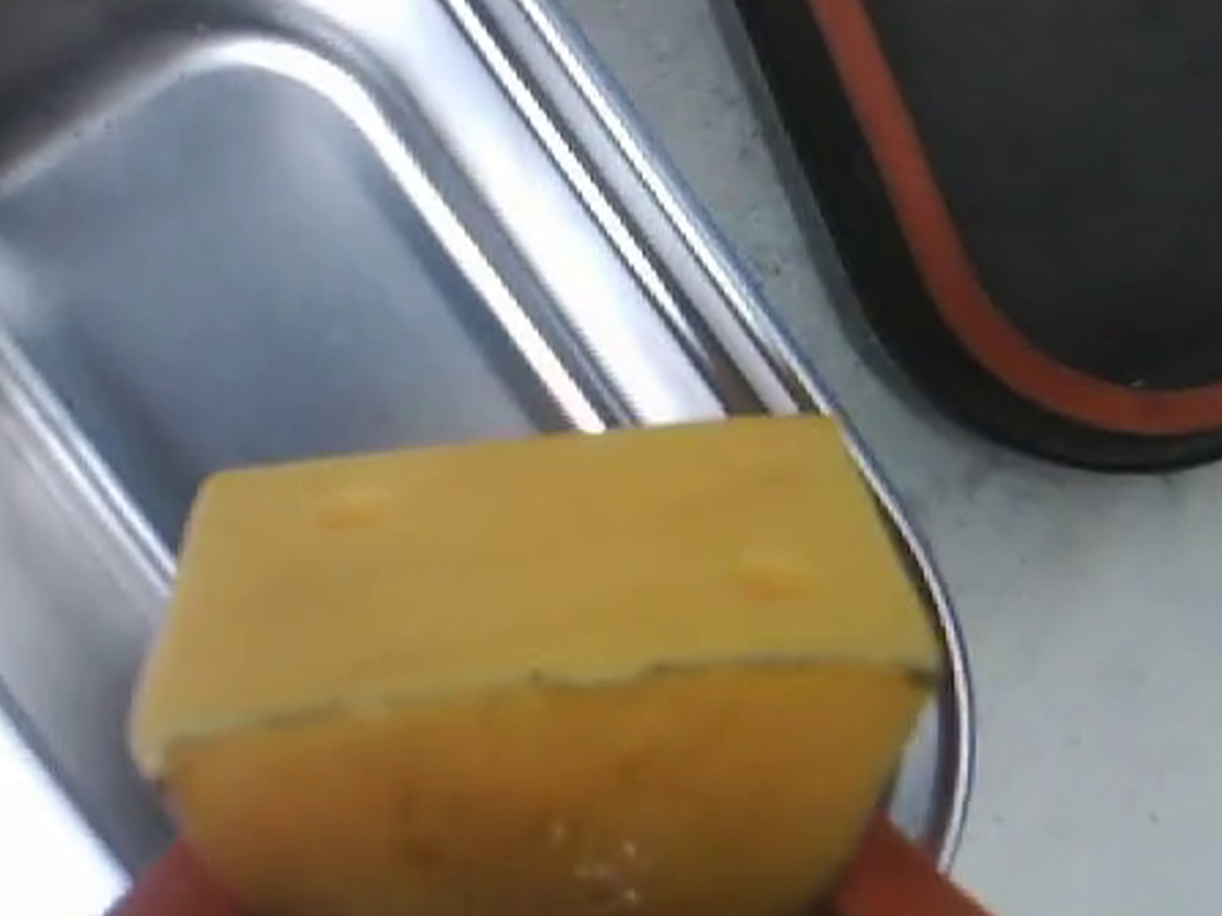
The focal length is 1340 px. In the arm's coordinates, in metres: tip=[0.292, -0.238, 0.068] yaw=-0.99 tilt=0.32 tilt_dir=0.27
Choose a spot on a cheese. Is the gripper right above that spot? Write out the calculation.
Cheese: at (553, 676)
Where the gripper would land: (539, 836)
Error right in the image: about -0.004 m
Error up in the image: about 0.022 m
Image right, in the arm's axes = (cos(yaw), sin(yaw)) = (cos(-0.99), sin(-0.99)) = (0.549, -0.836)
Image up, in the arm's axes = (-sin(yaw), cos(yaw)) = (0.836, 0.549)
Move = error right * image right + error up * image up = -0.004 * (0.549, -0.836) + 0.022 * (0.836, 0.549) = (0.016, 0.015) m
New position = tip + move = (0.292, -0.238) + (0.016, 0.015) = (0.308, -0.223) m
Length of the move = sqrt(0.016^2 + 0.015^2) = 0.022 m
Lined up (within 0.02 m)? 0.022 >= 0.02, so no
